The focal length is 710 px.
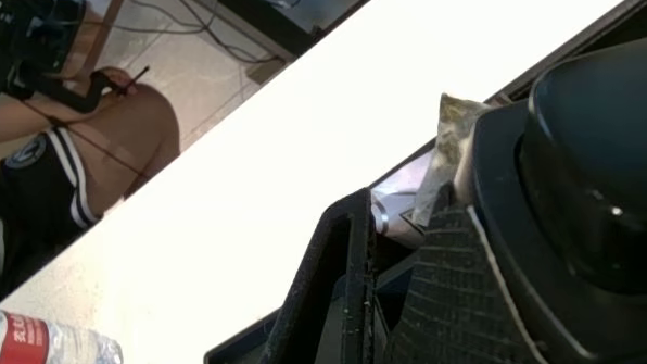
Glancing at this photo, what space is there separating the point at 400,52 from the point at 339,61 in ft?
0.182

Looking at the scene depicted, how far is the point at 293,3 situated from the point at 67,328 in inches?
56.80

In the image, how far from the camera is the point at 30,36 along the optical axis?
1071 millimetres

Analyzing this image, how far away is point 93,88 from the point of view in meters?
1.188

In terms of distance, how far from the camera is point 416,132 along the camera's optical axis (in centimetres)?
42.6

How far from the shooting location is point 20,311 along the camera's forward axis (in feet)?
2.434

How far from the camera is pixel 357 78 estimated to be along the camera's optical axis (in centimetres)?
48.0

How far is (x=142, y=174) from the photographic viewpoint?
140.6 centimetres

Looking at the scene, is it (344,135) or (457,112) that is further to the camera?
(344,135)

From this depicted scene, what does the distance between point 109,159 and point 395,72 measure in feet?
3.322

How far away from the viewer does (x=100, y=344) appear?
56.5 cm

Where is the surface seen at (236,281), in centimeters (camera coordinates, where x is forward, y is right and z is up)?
(50.2, -6.2, -7.2)

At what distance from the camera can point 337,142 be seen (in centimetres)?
47.3

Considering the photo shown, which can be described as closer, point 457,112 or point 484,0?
point 457,112

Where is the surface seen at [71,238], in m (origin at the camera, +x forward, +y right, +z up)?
(1.321, -0.460, -0.106)

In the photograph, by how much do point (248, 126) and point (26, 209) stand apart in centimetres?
90.4
